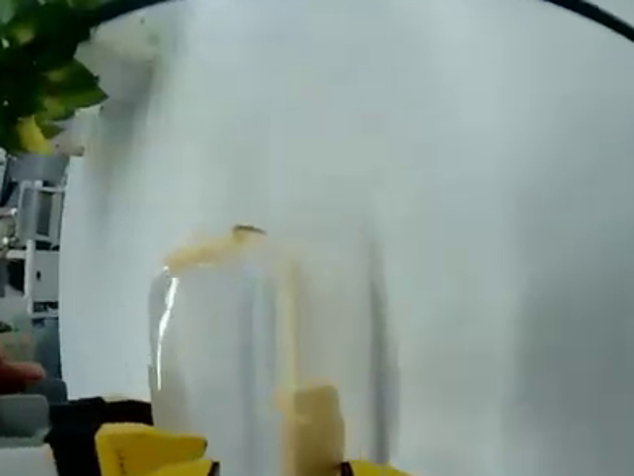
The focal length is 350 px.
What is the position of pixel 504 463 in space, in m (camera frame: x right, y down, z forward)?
(0.089, 0.094, 0.112)

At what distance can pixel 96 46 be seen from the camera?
1.087 feet

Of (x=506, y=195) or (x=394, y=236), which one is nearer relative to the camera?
(x=506, y=195)

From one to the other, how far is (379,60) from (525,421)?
203 millimetres

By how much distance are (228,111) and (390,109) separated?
158 millimetres

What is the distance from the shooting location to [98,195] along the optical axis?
21.25 inches

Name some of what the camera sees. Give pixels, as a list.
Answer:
- clear container [252, 406]
- yellow latch [311, 452]
- leafy plant [26, 54]

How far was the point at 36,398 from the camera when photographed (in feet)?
0.312

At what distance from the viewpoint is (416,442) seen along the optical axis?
141 millimetres

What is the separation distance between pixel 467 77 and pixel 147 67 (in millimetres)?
443

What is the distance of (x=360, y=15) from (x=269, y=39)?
0.092m

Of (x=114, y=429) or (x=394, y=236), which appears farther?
(x=394, y=236)

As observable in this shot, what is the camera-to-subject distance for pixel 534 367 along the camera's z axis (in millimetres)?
116

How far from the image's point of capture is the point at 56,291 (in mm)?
2232

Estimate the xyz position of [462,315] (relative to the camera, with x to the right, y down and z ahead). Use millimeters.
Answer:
(66, 32, 141)

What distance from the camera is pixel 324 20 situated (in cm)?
22.0

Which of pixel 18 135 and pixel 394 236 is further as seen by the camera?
pixel 18 135

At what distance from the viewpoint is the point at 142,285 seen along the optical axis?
0.352 meters
